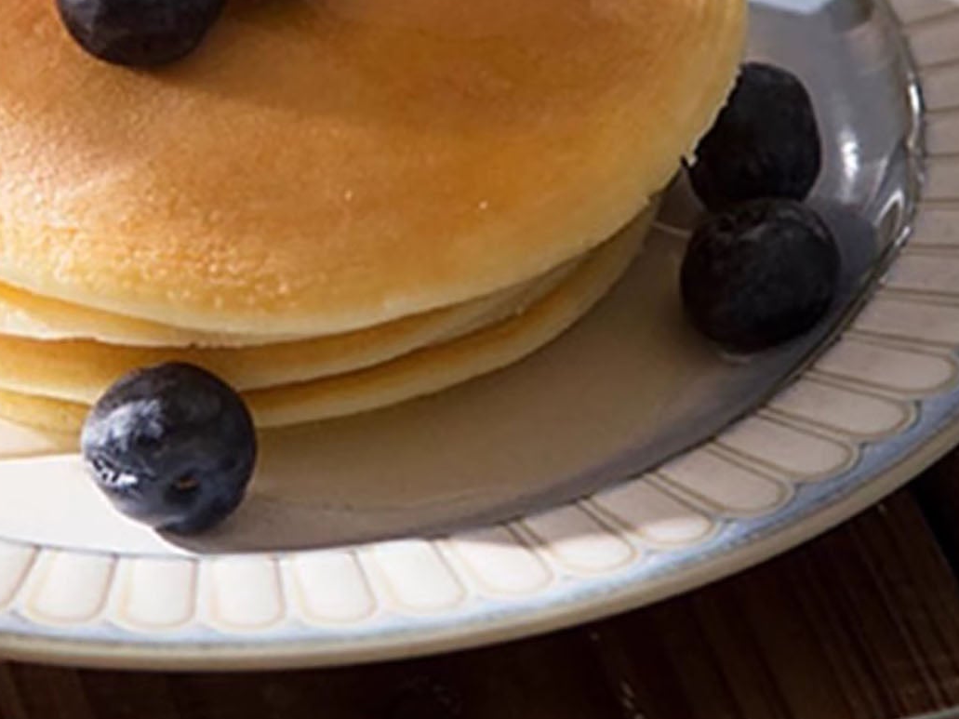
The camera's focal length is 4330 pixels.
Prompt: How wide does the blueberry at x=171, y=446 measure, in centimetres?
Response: The blueberry at x=171, y=446: about 1.7 centimetres.

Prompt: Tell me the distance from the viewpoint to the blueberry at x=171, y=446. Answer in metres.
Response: 0.416 metres or so.

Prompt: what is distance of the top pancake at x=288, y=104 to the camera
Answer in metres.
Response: Close to 0.435 metres.

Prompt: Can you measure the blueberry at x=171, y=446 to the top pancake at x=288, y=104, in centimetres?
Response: It's about 4.0 centimetres.

